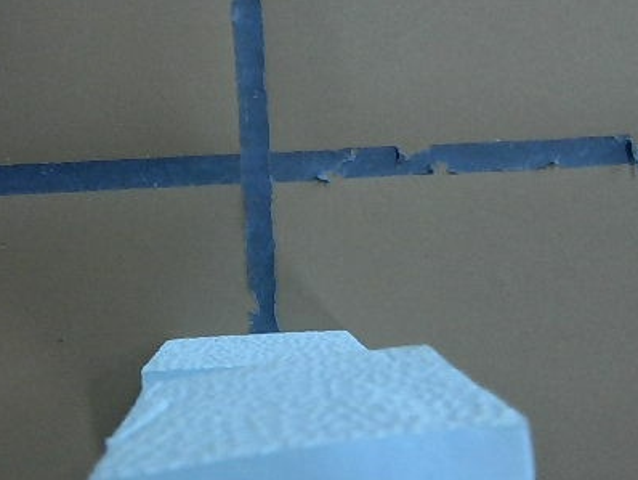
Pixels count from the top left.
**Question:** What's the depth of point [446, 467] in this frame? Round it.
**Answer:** 0.11 m from the camera.

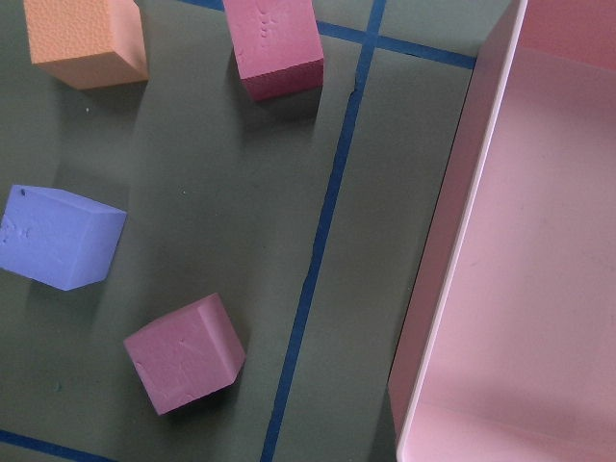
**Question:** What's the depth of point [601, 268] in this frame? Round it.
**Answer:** 0.36 m from the camera.

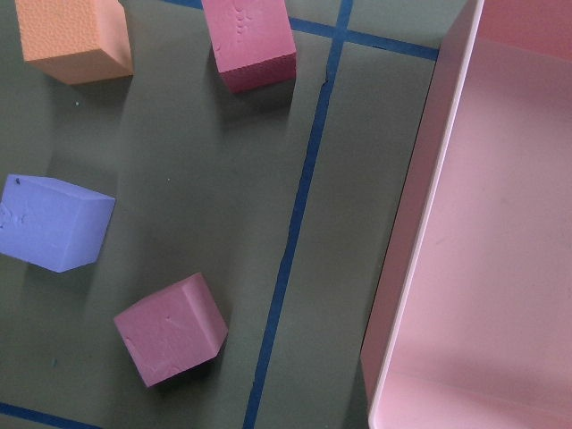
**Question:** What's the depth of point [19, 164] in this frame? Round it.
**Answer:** 0.37 m from the camera.

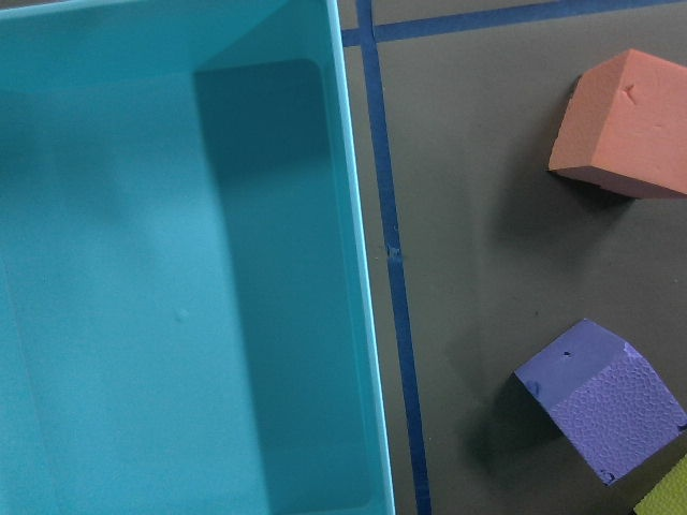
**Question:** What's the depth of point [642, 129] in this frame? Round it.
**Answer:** 0.26 m from the camera.

